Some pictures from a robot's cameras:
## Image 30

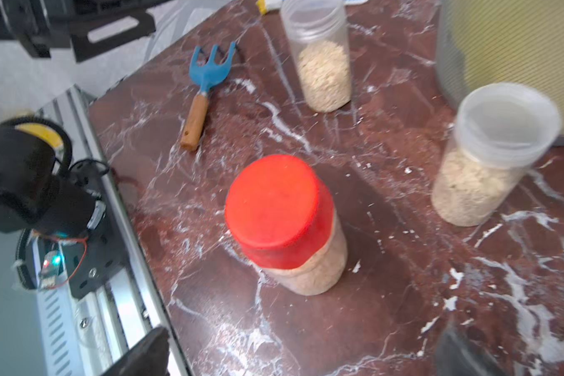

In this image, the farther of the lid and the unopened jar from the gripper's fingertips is the lid.
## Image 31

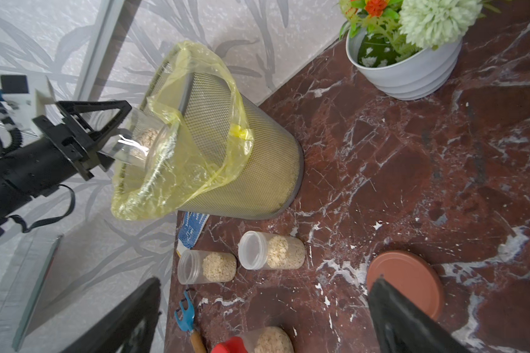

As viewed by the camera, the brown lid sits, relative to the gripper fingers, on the right.
